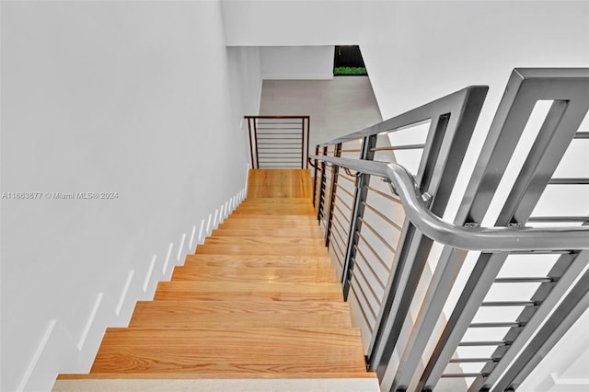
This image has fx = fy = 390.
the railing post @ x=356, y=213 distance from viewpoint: 1.9 m
